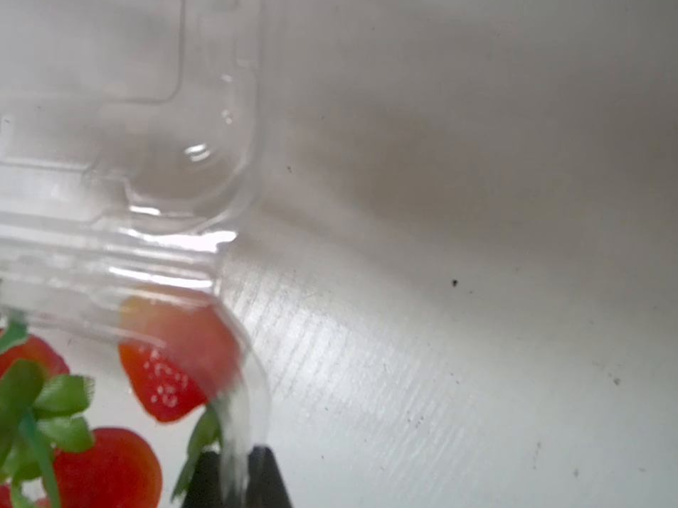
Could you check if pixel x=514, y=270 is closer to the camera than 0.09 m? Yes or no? No
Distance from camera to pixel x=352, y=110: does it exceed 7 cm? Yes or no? Yes
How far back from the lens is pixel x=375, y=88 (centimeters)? Around 15.4 cm
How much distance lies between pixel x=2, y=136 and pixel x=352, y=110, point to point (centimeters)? Around 11.9 cm
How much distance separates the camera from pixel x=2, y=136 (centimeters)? Around 13.9 cm
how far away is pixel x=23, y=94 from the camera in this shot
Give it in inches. Around 5.4 in
